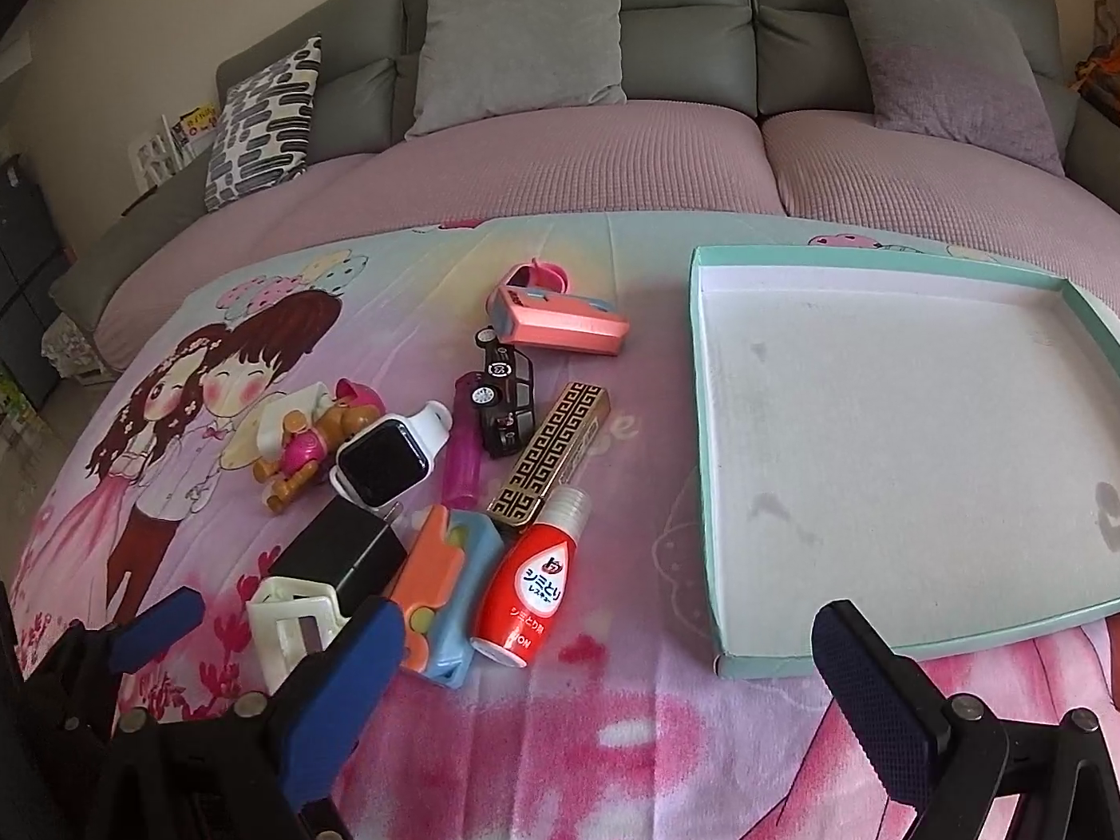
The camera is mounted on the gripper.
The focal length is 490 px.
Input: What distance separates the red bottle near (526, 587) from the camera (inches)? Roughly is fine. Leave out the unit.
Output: 7
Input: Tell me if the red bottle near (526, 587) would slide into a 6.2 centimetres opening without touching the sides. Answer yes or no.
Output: Yes
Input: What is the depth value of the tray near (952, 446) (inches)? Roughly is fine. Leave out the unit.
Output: 8
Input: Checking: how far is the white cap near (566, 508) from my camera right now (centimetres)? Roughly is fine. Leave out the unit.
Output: 19
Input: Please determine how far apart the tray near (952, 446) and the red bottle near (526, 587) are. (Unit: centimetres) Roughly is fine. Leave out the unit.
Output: 20
